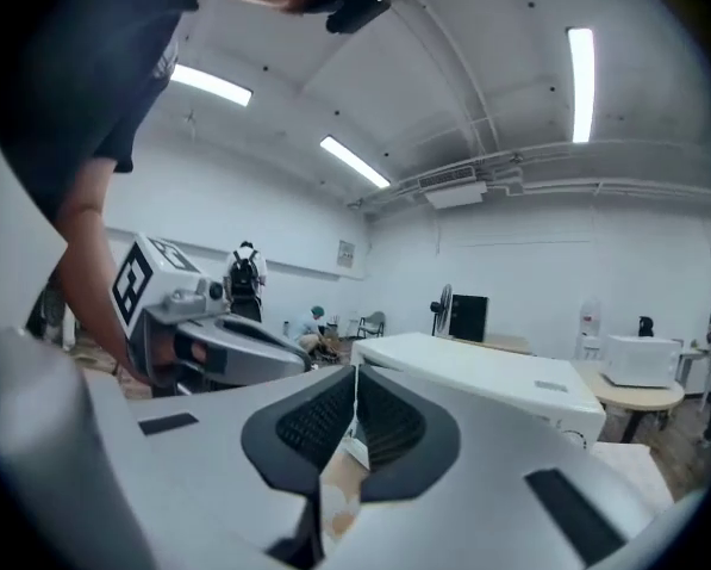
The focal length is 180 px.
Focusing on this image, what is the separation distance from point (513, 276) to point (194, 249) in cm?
462.9

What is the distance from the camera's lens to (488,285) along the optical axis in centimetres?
235.1

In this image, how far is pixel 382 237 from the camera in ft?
13.241

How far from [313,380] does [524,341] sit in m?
2.625

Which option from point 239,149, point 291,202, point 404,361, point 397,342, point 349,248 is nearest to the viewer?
point 404,361

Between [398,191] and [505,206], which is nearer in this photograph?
[505,206]

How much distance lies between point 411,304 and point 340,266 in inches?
66.35

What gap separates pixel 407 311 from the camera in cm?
333.3

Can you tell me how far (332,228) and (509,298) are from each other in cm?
339.9

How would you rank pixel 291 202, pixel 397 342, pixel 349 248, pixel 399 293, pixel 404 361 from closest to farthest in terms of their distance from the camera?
1. pixel 404 361
2. pixel 397 342
3. pixel 291 202
4. pixel 399 293
5. pixel 349 248

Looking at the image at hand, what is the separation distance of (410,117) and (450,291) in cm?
257.0

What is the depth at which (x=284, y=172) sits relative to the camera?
9.222 feet

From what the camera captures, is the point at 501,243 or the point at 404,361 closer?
the point at 404,361

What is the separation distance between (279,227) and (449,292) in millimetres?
2980

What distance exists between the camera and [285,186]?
286.4 cm

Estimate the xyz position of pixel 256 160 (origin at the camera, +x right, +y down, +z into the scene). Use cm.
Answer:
(-169.0, -208.8, 245.3)

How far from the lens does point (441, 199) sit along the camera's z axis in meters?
2.642

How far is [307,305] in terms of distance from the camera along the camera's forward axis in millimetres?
3435

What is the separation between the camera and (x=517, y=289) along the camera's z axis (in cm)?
202.9

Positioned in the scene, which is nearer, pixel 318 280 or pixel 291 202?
pixel 291 202

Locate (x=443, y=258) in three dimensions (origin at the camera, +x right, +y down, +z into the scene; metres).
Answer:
(1.554, -0.468, 2.949)

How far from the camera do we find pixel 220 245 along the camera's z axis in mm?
2306

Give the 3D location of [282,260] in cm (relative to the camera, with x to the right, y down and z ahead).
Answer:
(-127.3, -42.2, 301.4)
